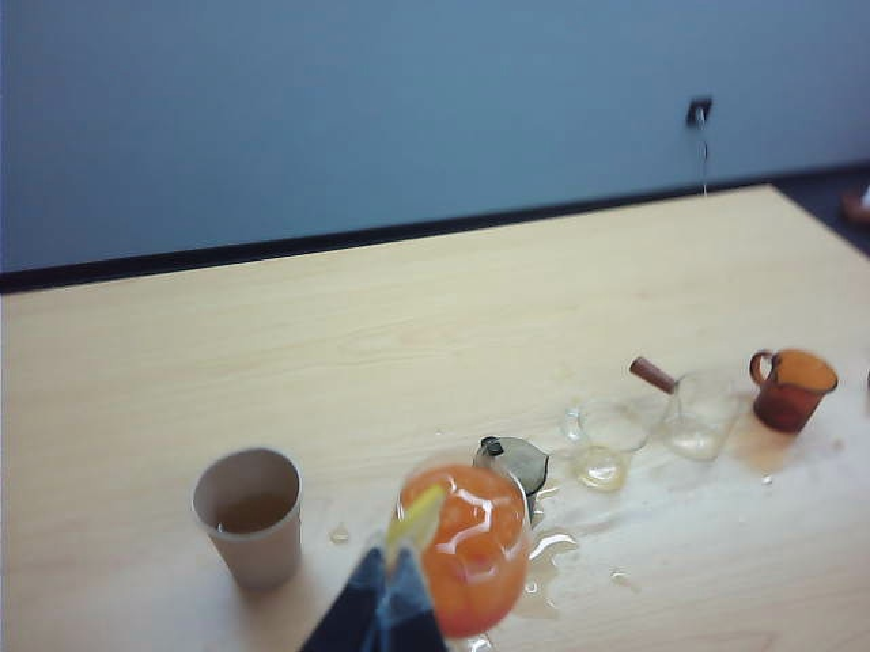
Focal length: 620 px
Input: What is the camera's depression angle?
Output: Approx. 41 degrees.
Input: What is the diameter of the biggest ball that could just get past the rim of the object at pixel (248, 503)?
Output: Approx. 6.9 cm.
